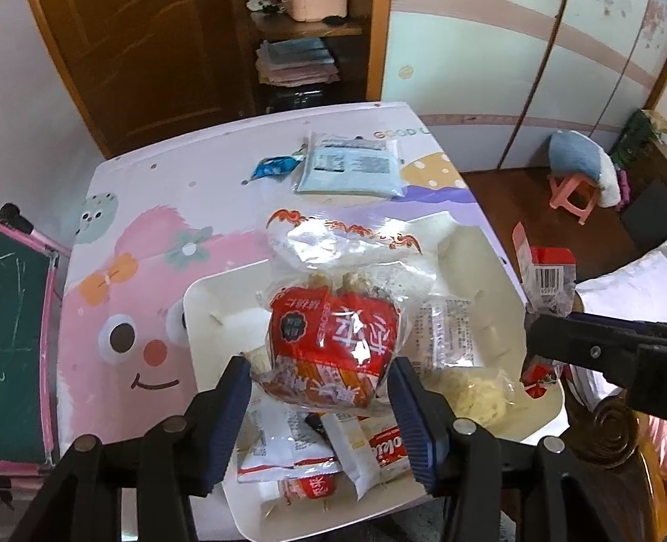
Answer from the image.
the white tray seen at <214, 306>/the table seen at <121, 255> farther from lens: table
measured depth of the flat light-blue packet seen at <351, 170> (metres): 0.45
range to the red snack bag seen at <330, 343> (metres): 0.10
distance from camera to the small blue wrapper seen at <276, 165> (metres): 0.44
estimated depth of the spot at <326, 67> (metres): 1.06
measured depth of the spot at <216, 491> (metres): 0.26
